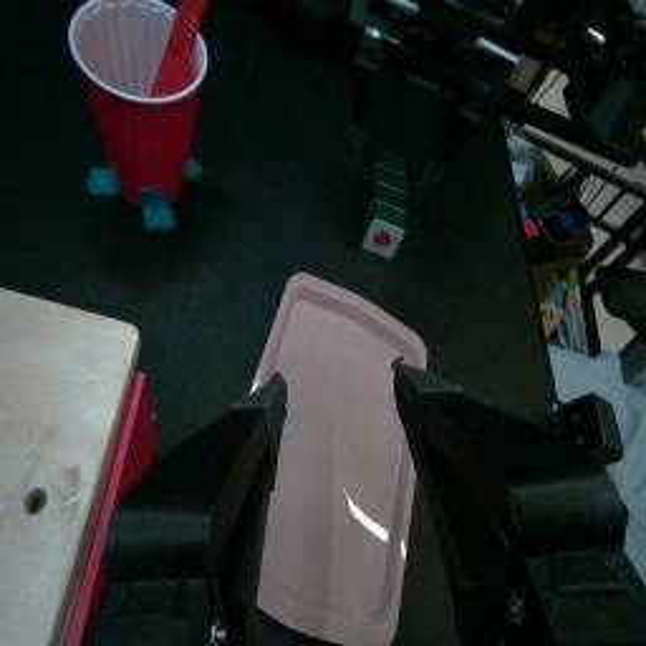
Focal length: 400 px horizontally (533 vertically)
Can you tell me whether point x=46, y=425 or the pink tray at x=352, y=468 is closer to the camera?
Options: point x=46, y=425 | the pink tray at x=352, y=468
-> point x=46, y=425
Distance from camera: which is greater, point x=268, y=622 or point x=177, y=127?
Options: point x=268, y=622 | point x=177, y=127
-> point x=177, y=127
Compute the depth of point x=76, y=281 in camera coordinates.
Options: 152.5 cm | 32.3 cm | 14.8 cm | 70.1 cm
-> 32.3 cm
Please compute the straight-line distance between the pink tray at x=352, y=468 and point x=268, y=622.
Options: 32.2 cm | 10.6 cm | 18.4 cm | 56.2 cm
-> 10.6 cm
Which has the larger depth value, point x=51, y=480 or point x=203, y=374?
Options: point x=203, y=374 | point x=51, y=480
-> point x=203, y=374
